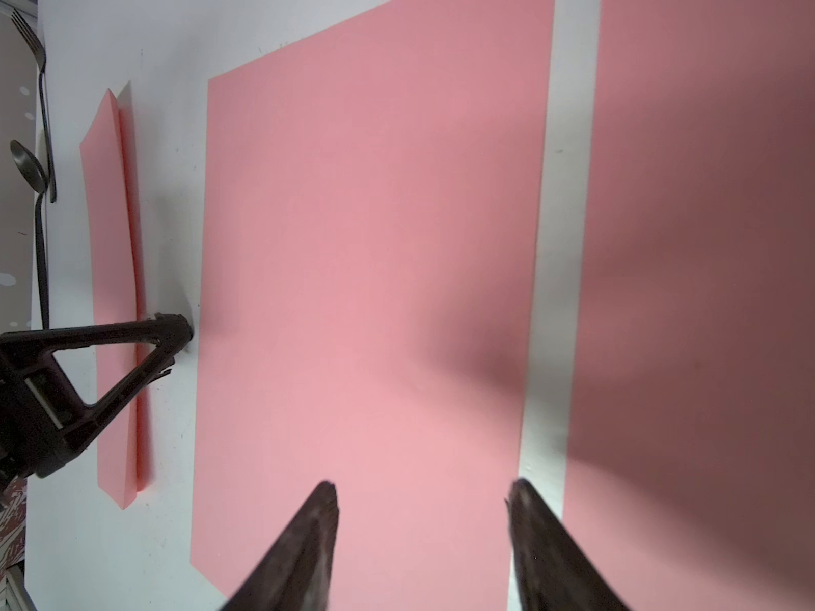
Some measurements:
what's the in-plane offset to the paper at pixel (375, 134) from the tool tip's line
No need to be exact. Write numbers in words.
Answer: Twenty-one millimetres left, eighty-two millimetres up
Would moving the gripper 60 millimetres in its pointing direction leave it still before the paper at pixel (375, 134)?
Answer: Yes
